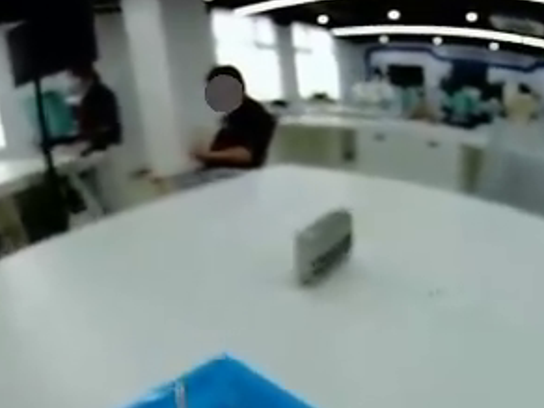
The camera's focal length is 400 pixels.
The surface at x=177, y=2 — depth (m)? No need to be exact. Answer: It's roughly 3.5 meters from the lens.
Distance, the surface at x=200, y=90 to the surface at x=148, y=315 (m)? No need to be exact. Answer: About 3.8 meters apart.
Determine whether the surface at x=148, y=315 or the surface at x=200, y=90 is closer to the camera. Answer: The surface at x=148, y=315 is closest.
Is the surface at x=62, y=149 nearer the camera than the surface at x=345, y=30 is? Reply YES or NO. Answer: YES
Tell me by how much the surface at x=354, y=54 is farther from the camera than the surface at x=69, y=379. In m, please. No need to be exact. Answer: Looks like 5.9 meters.
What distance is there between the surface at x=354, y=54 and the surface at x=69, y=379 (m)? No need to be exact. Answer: Looks like 6.7 meters.
